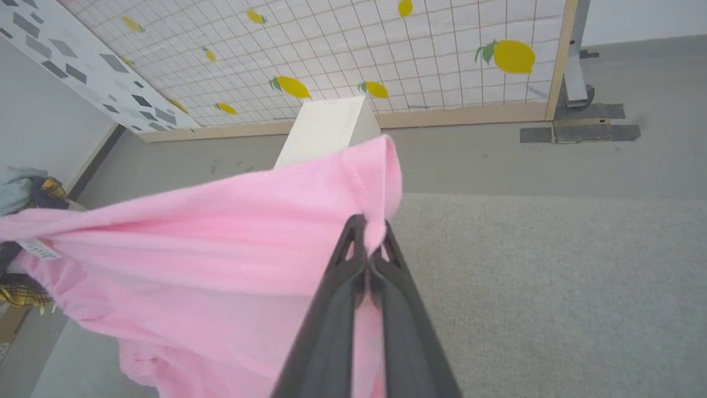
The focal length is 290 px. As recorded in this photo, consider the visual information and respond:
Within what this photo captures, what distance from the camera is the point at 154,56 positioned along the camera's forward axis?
35.81 inches

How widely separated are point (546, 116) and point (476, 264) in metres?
0.617

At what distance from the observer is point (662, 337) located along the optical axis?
0.666 feet

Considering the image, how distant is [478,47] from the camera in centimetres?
60.5

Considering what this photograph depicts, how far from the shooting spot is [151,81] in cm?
103.1

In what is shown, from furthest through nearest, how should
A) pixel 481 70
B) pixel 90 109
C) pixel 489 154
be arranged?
pixel 90 109 > pixel 489 154 > pixel 481 70

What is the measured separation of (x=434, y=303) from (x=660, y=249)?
0.643 ft

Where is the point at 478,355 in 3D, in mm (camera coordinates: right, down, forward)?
(104, 131, 241)

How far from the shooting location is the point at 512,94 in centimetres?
68.1

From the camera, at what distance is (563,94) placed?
70.1 centimetres

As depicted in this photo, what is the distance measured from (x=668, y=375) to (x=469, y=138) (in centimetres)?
67.5

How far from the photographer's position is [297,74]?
819 mm

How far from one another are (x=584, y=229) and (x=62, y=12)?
1.354 metres

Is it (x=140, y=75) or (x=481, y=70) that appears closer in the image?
(x=481, y=70)

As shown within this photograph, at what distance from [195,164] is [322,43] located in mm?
871

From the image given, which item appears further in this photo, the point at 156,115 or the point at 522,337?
the point at 156,115

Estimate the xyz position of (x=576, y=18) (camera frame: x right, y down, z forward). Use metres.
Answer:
(0.510, -0.412, 0.632)

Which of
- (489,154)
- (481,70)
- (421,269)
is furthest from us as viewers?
(489,154)

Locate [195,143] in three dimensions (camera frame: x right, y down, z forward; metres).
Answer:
(-0.737, -0.259, 1.361)

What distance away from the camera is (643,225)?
0.822ft

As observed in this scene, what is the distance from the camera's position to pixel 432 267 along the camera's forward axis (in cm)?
29.6

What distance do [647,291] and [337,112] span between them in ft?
2.454

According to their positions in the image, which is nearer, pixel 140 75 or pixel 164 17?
pixel 164 17
